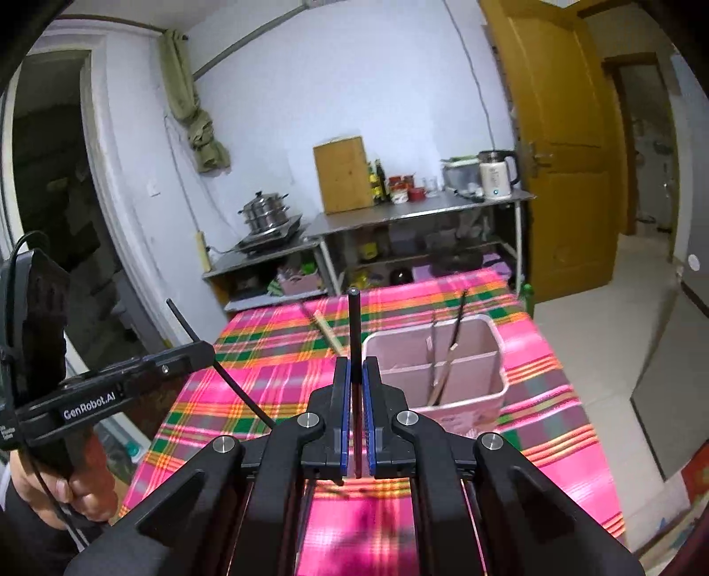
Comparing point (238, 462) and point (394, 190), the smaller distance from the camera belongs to point (238, 462).
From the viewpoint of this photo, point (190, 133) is 128.0 cm away.
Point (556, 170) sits 104.0 cm from the camera.
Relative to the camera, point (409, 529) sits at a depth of 21.6 cm.
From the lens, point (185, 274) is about 128.7 cm away.
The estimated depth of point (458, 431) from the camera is 26.3 cm.
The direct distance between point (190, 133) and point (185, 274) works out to 93.7 cm.
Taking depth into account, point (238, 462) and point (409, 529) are 27.7 cm apart.
